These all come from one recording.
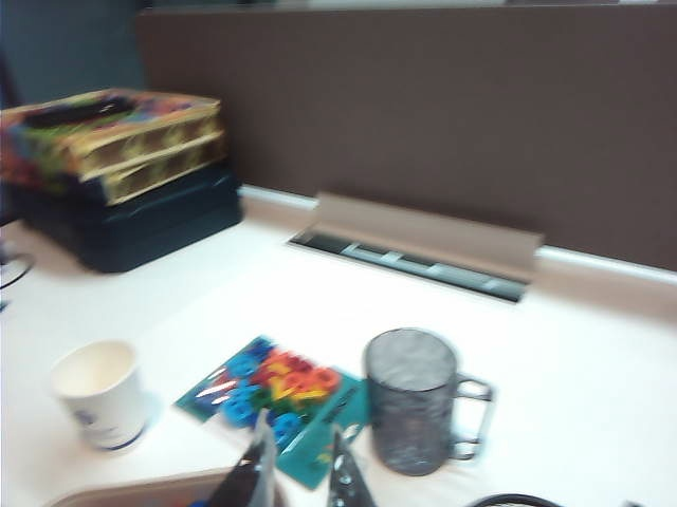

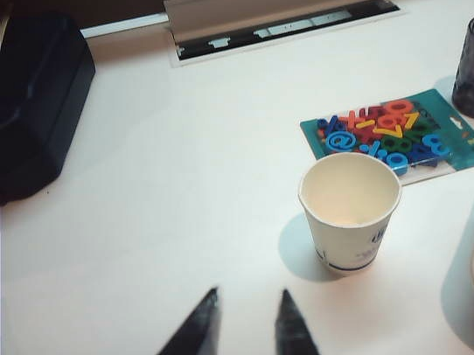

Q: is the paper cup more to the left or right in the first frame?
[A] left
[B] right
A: [A] left
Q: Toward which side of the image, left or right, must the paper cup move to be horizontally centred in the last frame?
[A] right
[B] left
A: [B] left
